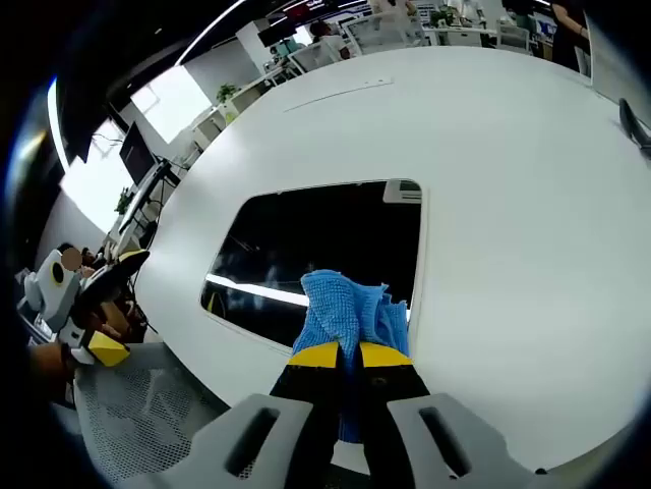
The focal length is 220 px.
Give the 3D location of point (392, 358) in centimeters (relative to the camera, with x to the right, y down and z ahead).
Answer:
(2.5, 5.0, 8.6)

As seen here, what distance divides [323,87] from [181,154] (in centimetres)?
456.8

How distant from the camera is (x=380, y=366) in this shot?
8.0cm

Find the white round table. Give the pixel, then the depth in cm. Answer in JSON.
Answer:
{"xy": [508, 154], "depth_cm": 16.0}

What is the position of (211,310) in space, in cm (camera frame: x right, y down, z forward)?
(-13.9, 6.9, 20.1)

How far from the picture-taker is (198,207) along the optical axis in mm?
372

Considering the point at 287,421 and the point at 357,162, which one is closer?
the point at 287,421

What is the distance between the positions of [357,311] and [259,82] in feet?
13.28

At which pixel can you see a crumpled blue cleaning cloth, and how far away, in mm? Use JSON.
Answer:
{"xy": [351, 311], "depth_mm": 108}

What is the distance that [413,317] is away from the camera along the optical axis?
0.12 meters

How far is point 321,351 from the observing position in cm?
9.1

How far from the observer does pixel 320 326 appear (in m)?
0.11

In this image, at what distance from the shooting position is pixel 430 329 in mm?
121

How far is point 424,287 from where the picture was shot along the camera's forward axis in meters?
0.14

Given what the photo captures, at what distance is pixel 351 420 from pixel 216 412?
15.6cm

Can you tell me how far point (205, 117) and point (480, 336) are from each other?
4.93 meters

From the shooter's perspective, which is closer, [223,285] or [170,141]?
[223,285]

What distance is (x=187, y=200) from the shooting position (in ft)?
1.46

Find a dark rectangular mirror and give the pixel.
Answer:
(316, 245)

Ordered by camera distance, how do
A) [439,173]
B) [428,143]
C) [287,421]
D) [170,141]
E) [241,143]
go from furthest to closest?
[170,141] → [241,143] → [428,143] → [439,173] → [287,421]
